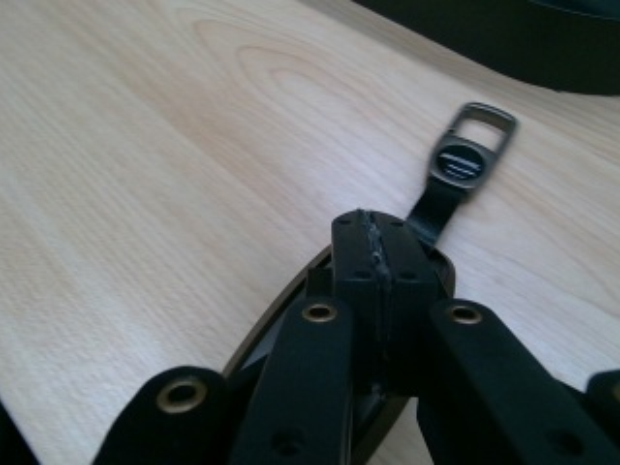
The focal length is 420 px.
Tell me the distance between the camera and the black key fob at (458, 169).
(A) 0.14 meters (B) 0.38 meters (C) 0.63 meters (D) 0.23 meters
A
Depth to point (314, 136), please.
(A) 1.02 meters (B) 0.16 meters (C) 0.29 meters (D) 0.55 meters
B
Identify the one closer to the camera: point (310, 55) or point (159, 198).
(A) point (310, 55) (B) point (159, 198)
B
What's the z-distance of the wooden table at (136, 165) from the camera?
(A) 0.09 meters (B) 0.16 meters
B
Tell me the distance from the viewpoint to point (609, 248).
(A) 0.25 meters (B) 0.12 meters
B
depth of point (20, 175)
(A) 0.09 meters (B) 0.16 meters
B
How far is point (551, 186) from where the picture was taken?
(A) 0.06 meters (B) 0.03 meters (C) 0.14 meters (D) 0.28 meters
C
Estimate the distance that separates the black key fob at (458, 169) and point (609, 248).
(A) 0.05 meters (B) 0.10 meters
A
